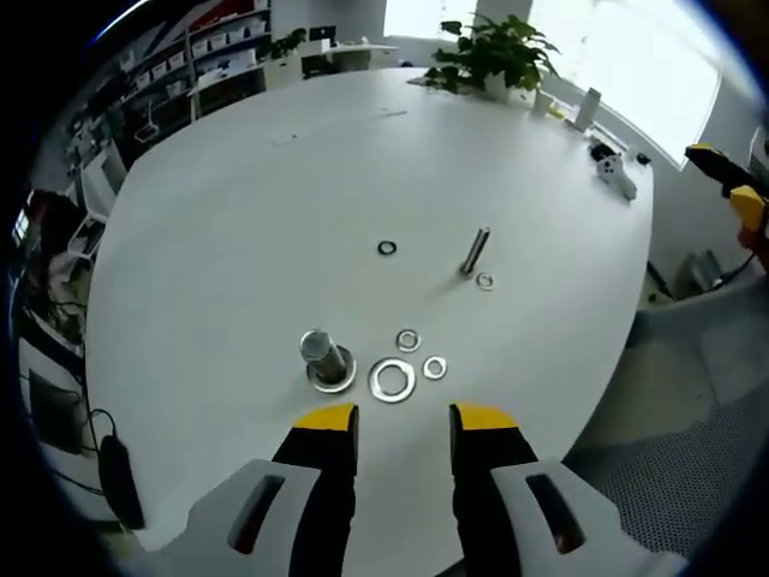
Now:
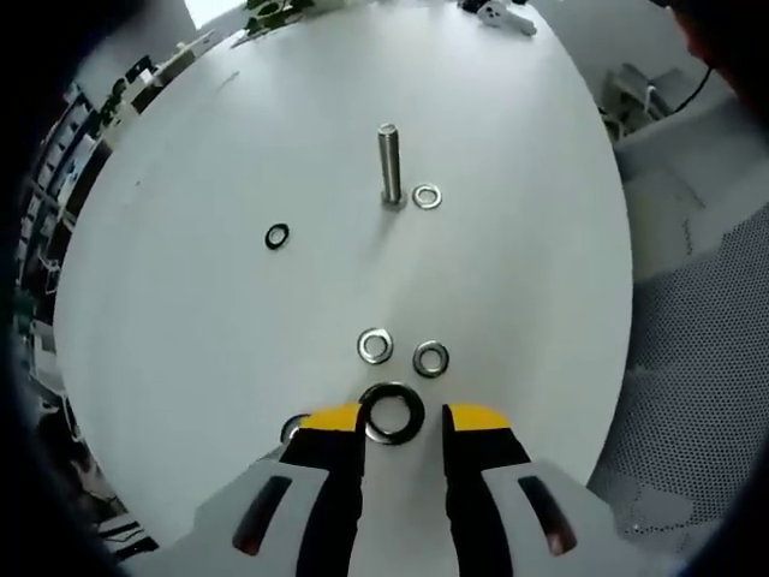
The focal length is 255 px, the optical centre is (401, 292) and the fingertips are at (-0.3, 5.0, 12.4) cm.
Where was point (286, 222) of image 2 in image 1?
[395, 243]
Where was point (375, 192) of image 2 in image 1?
[457, 259]
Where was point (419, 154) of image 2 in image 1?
[499, 253]
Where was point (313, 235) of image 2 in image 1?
[405, 260]
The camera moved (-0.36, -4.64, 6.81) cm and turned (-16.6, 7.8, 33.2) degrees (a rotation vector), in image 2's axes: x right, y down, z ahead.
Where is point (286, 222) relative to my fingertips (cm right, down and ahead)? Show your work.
In image 1: (395, 243)
Lens distortion: too large to triangulate
Estimated depth ≈ 15.3 cm
Right of the camera ≈ -7.6 cm
Down from the camera ≈ -4.6 cm
Offset = (right, down, depth) - fingertips = (-7.6, -4.6, 15.3) - (-0.3, 5.0, 12.4) = (-7.3, -9.6, 2.9) cm
Would the fingertips close on that exact spot? no
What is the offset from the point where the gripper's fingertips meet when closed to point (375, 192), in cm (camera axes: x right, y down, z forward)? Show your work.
In image 1: (457, 259)
Lens distortion: too large to triangulate
Estimated depth ≈ 15.7 cm
Right of the camera ≈ -1.7 cm
Down from the camera ≈ -6.5 cm
Offset = (right, down, depth) - fingertips = (-1.7, -6.5, 15.7) - (-0.3, 5.0, 12.4) = (-1.4, -11.5, 3.3) cm
Would the fingertips close on that exact spot? no
